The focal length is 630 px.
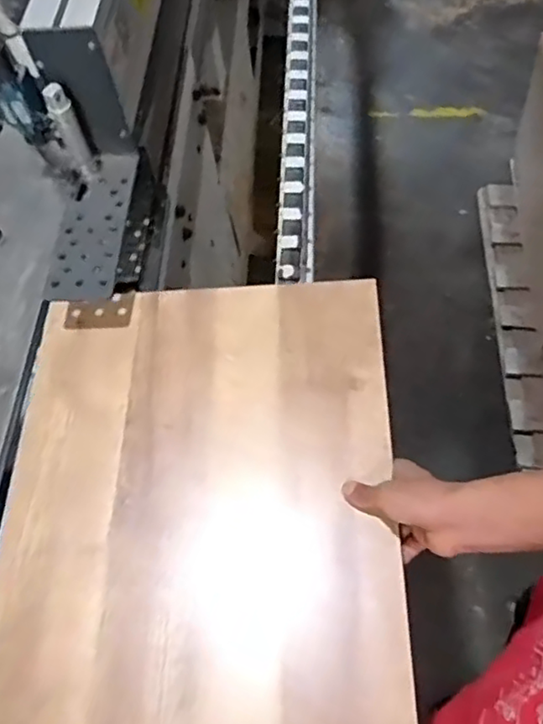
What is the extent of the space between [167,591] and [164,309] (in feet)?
1.037

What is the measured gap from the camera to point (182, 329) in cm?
73.6

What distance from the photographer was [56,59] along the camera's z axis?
2.274 feet

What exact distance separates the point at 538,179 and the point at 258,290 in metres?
1.323

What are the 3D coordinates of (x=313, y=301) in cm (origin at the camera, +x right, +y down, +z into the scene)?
(5.0, -7.1, 73.0)

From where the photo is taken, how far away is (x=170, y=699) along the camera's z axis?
552 mm

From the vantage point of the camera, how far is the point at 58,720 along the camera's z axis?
0.544 metres

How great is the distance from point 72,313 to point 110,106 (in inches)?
9.71

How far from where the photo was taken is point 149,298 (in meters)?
0.760

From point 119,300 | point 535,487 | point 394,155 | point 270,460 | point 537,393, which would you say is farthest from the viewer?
point 394,155

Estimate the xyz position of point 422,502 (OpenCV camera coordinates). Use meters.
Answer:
(0.129, 0.120, 0.528)

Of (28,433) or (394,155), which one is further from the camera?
(394,155)

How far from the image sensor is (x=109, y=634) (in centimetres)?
58.1

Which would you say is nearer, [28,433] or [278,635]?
[278,635]

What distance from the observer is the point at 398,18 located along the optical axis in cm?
235.4

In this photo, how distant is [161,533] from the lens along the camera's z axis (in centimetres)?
63.0

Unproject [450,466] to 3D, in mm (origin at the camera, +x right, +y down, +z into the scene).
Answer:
(459, 266, 1586)

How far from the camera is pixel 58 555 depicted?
2.058ft

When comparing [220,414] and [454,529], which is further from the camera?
[220,414]

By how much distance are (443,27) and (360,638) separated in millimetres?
2527

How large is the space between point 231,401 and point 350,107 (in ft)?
6.078

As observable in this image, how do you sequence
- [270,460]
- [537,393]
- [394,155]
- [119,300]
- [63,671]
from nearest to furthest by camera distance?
1. [63,671]
2. [270,460]
3. [119,300]
4. [537,393]
5. [394,155]

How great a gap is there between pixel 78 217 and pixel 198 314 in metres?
0.195
